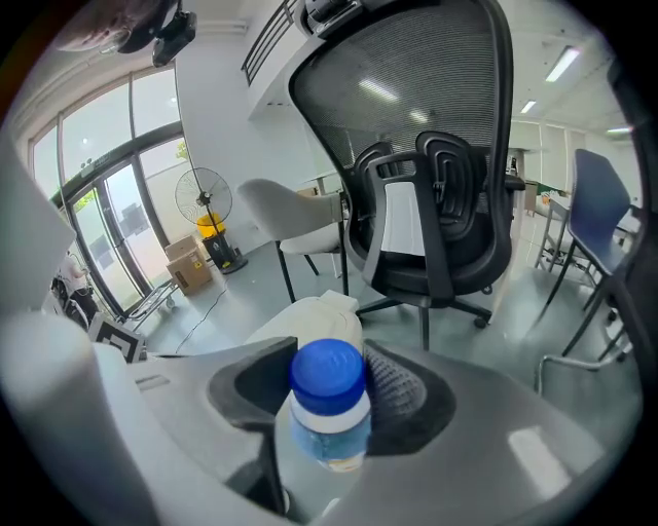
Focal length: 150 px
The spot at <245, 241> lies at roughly 254.6 cm from the camera.
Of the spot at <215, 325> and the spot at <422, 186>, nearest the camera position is the spot at <422, 186>.
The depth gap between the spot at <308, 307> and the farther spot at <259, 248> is 224.0 cm.
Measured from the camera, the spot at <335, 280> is 118.6 cm away.
